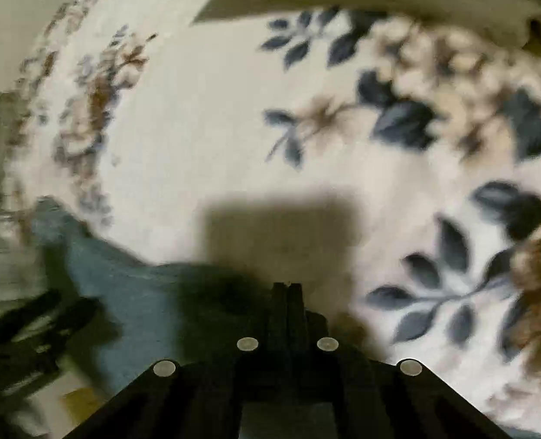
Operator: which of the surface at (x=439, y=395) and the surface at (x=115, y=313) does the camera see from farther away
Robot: The surface at (x=115, y=313).
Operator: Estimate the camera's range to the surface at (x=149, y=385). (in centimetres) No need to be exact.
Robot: 5 cm.
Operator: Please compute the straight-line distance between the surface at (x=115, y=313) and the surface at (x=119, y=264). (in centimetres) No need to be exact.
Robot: 5 cm.
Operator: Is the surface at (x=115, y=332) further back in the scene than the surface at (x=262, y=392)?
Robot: Yes.
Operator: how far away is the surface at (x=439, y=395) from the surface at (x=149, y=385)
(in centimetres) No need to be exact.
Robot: 7 cm.
